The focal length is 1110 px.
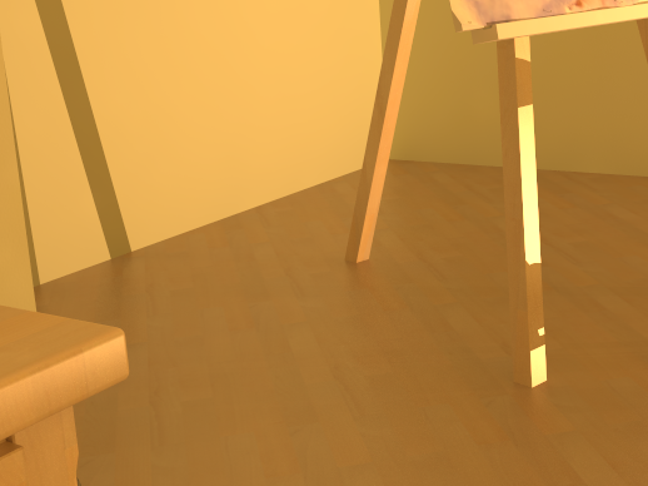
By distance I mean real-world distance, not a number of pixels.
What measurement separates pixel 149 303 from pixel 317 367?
711 millimetres

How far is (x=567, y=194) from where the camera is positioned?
12.7ft

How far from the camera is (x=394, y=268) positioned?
3157 mm

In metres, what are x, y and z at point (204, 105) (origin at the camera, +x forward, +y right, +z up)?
(3.75, -0.40, 0.46)

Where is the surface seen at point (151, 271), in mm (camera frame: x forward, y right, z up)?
(3315, -504, -81)

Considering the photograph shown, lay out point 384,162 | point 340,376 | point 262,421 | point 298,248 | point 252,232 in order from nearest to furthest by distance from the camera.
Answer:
point 262,421
point 340,376
point 384,162
point 298,248
point 252,232

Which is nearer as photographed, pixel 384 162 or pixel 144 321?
pixel 144 321

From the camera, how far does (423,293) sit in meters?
2.92

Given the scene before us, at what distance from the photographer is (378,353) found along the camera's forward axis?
253 cm

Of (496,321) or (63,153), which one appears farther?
(63,153)

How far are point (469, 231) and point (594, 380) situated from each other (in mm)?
1251

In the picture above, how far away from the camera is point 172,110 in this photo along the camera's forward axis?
3.63 meters

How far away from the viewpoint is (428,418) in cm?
217

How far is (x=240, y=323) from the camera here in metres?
2.80

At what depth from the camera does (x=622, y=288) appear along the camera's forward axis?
283 cm

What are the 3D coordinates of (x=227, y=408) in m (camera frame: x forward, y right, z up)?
(2.30, -0.20, -0.34)

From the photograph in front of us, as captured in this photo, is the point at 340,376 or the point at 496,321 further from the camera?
the point at 496,321

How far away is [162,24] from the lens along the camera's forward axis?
140 inches

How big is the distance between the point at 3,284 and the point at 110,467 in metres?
0.76

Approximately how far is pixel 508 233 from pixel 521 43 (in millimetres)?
398

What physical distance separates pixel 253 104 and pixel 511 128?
5.94ft

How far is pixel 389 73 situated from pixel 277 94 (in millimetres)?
1167

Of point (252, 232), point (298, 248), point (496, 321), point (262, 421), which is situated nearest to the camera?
point (262, 421)
